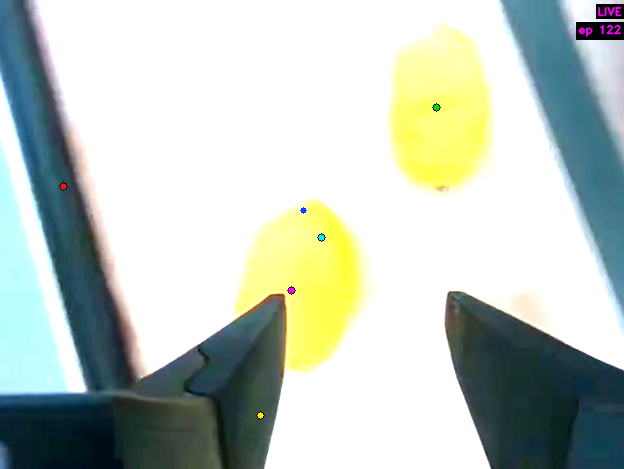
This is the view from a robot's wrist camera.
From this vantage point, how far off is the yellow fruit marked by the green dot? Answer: ~16.4 centimetres
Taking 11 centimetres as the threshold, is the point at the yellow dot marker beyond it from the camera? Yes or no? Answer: No
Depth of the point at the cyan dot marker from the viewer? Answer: ~17.3 centimetres
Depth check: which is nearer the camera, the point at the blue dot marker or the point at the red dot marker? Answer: The point at the blue dot marker
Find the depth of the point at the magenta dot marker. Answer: ~16.9 centimetres
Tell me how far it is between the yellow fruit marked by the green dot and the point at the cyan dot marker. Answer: ~6.9 centimetres
